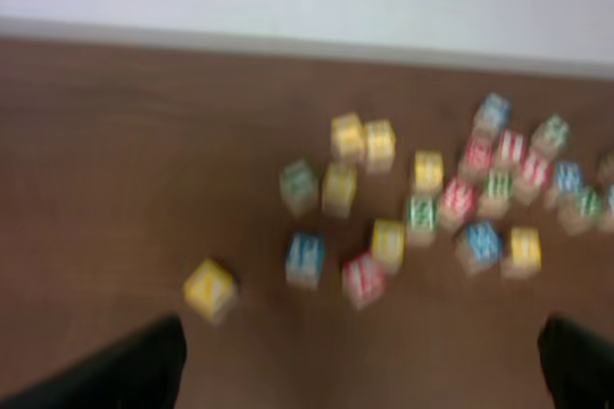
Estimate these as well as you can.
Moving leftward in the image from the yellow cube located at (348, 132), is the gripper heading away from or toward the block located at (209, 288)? toward
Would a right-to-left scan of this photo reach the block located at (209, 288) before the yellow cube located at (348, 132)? no
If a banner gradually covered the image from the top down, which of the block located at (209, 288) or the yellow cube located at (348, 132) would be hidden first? the yellow cube
